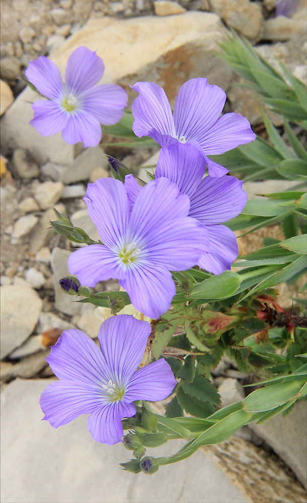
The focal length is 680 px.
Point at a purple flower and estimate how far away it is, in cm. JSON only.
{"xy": [140, 242], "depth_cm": 17.1}
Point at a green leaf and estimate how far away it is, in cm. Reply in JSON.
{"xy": [272, 396], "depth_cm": 20.8}
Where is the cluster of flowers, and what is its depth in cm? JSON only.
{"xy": [137, 228], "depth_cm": 17.1}
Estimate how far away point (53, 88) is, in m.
0.28
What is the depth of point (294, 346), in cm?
25.0
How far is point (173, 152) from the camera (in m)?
0.17
